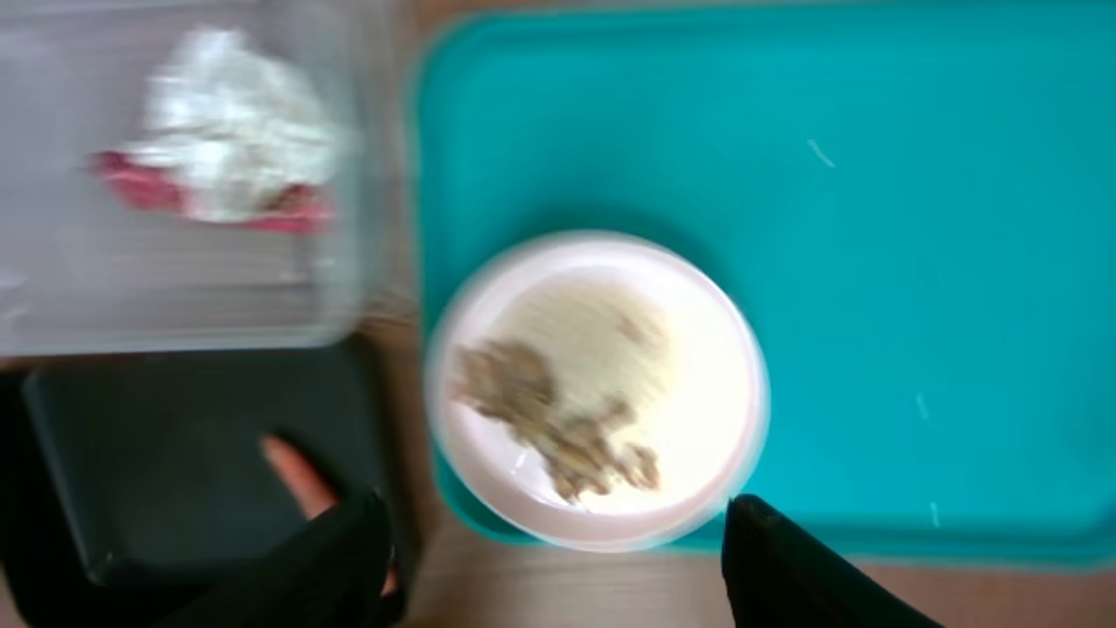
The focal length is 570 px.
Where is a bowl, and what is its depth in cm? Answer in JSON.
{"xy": [571, 281], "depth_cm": 31.6}
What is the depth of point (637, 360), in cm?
32.1
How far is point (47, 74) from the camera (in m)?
0.325
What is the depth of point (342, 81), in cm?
31.1
